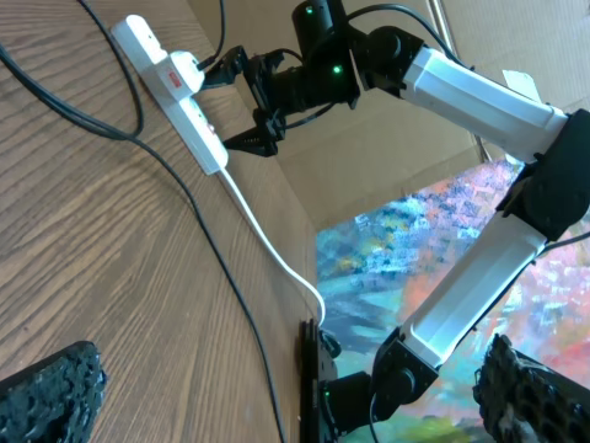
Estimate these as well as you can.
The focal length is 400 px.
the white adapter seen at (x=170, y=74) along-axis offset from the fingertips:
41 centimeters
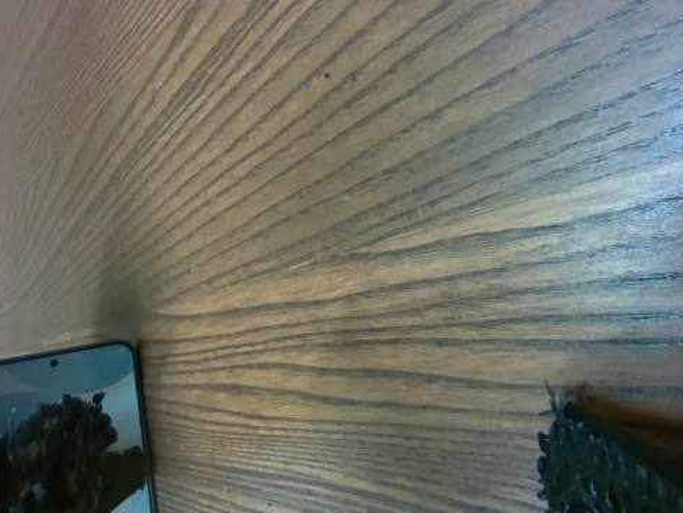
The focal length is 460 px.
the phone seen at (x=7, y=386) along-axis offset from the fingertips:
10 centimeters
